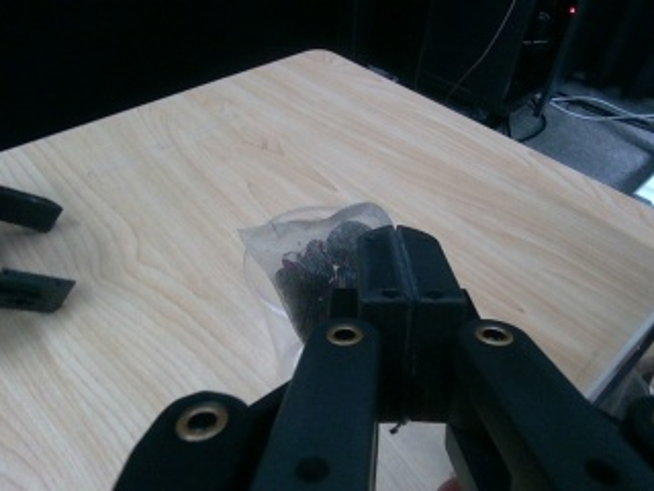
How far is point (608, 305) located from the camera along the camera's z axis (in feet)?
0.984

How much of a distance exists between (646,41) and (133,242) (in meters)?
2.114

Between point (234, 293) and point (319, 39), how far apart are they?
1.282 metres

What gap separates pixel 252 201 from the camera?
0.369m

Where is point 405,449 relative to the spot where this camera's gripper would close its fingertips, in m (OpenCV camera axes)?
(0.027, 0.100, 0.119)

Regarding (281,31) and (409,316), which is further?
(281,31)

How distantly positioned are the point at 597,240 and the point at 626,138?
5.527 feet

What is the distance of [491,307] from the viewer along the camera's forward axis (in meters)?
0.297

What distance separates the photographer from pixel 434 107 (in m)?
0.494

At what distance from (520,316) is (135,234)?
11.11 inches

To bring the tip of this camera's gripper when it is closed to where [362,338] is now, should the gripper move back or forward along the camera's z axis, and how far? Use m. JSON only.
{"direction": "back", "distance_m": 0.039}

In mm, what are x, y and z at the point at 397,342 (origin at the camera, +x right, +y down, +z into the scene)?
(13, 18, 81)

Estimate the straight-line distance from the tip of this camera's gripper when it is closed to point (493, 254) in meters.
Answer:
0.248

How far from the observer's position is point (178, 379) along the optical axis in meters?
0.257

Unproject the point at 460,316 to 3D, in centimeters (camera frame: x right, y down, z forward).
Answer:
(2.4, 1.3, 8.0)

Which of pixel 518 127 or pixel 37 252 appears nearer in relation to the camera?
pixel 37 252

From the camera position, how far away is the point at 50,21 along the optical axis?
32.01 inches

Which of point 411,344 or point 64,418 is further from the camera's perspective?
point 64,418

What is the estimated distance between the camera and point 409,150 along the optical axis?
1.410 ft

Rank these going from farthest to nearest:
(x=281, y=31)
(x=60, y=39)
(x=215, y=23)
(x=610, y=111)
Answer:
1. (x=610, y=111)
2. (x=281, y=31)
3. (x=215, y=23)
4. (x=60, y=39)

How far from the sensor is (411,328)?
81mm

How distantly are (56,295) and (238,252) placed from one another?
115 millimetres

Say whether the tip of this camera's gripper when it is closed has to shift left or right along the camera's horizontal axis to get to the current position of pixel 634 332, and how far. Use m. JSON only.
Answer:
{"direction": "right", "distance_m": 0.191}

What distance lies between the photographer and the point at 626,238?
349 millimetres

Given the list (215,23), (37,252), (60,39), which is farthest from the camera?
(215,23)

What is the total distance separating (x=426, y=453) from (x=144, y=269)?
21.9cm

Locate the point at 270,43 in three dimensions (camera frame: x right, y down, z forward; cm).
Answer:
(-15.4, -55.9, 123.7)
